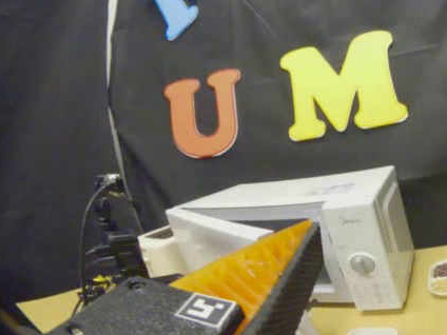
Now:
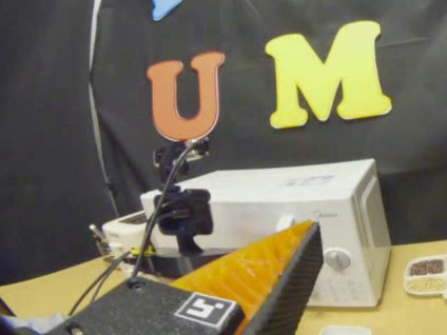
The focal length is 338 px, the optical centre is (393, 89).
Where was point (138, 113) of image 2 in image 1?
[158, 132]
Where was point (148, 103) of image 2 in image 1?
[167, 122]
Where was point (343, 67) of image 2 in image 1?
[357, 78]
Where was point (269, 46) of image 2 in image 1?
[284, 61]
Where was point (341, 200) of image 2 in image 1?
[362, 206]
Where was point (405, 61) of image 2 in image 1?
[418, 68]
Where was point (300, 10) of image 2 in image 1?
[313, 23]
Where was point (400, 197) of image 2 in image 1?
[421, 202]
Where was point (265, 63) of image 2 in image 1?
[280, 77]
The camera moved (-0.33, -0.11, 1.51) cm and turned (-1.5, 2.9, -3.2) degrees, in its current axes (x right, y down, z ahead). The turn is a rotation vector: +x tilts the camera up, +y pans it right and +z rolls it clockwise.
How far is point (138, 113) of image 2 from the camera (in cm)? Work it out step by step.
Same point in image 1: (158, 132)
Lens distortion: too large to triangulate
Depth ≈ 91.3 cm
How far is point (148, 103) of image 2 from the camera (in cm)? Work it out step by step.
Same point in image 1: (167, 122)
Lens distortion: too large to triangulate
Depth ≈ 91.8 cm
